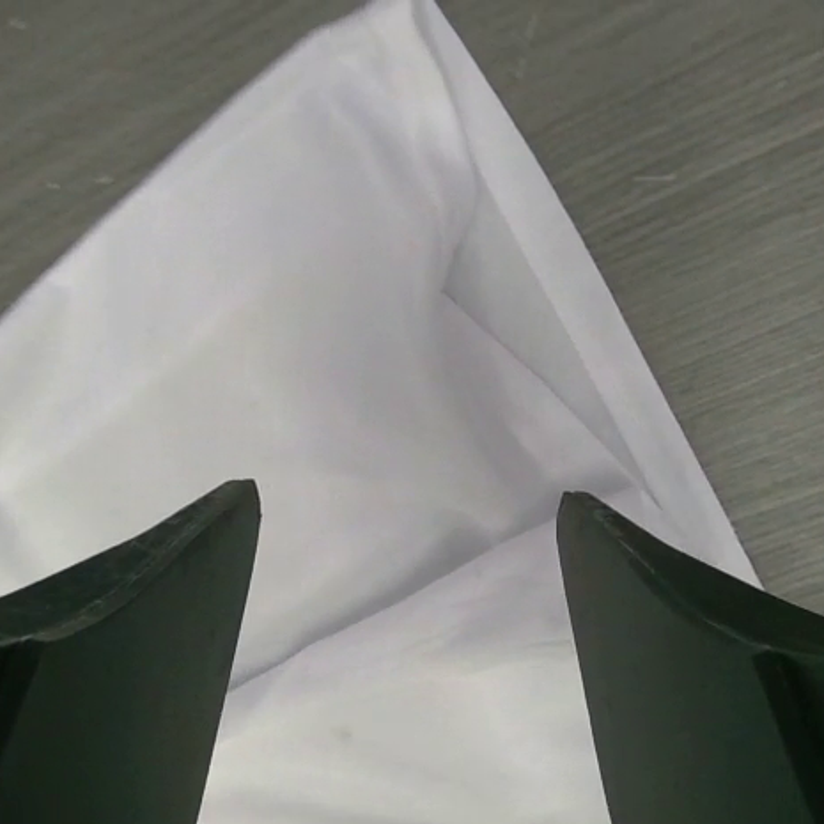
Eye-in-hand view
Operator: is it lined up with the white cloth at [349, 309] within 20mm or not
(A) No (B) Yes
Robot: A
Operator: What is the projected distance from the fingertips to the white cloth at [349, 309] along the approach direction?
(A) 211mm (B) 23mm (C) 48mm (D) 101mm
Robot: D
